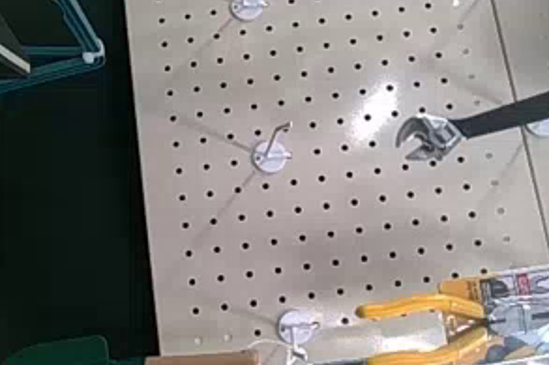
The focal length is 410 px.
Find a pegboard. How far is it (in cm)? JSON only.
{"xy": [330, 236], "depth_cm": 41.0}
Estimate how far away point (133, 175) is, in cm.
44.1
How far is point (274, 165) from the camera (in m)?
0.418
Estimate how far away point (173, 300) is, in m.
0.407
